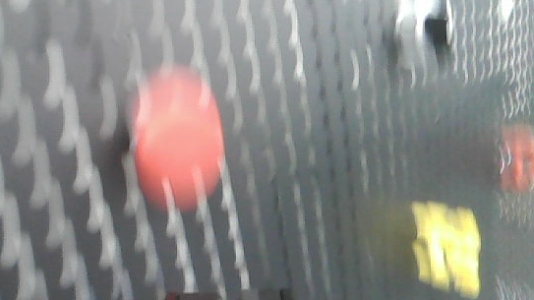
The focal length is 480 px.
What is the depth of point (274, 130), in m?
0.260
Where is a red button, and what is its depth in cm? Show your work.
Position in the image: (178, 135)
Edge pixels: (135, 142), (223, 136)
Size in pixels = √((223 - 135)² + (142 - 136)²) = 88 px
True size ≈ 3.6 cm
Depth = focal length · true size / size in pixels = 480 · 3.6 / 88 = 19.6 cm
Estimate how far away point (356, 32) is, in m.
0.296
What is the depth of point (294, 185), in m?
0.277
